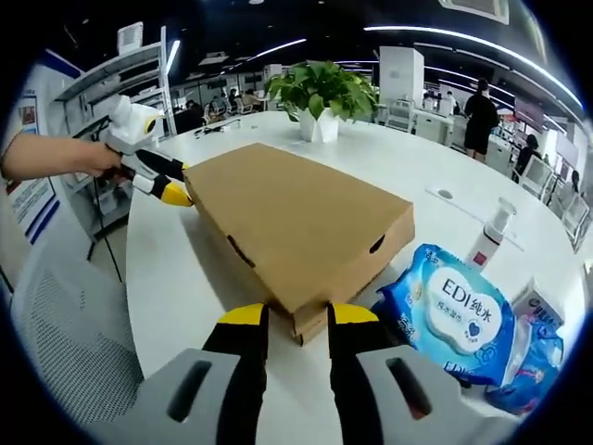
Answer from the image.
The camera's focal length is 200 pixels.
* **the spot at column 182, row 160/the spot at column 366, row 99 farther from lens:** The spot at column 182, row 160.
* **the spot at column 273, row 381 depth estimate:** 0.126 meters.
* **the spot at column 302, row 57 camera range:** 4.679 meters.
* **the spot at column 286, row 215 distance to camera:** 0.161 meters.
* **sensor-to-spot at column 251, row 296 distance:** 0.200 meters.
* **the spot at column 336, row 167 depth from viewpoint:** 0.461 meters.
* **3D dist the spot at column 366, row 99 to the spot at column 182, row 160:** 0.689 meters.
